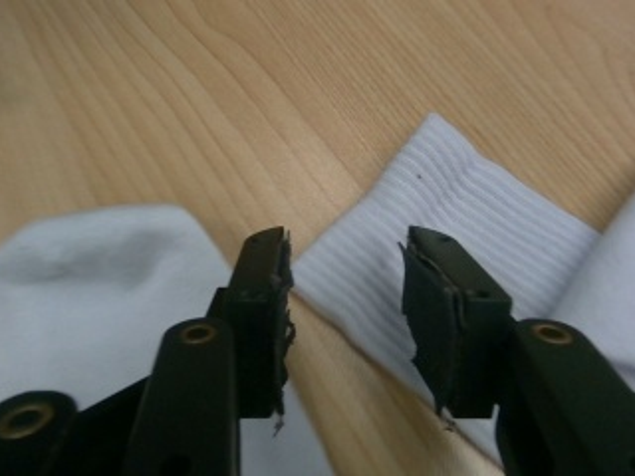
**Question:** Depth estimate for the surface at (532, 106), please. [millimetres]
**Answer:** 150 mm

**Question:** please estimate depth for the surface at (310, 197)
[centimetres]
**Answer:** 14.3 cm

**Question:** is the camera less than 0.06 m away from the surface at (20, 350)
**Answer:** no

